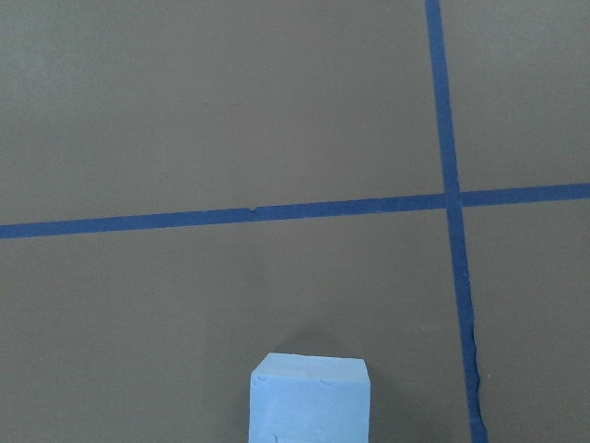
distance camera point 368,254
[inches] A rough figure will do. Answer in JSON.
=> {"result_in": 11}
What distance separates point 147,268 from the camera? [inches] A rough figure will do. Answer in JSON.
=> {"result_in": 12}
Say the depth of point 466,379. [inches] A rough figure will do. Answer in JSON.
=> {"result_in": 11}
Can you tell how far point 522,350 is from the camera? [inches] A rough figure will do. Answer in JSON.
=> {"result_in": 11}
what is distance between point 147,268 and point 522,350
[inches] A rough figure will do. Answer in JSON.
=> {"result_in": 10}
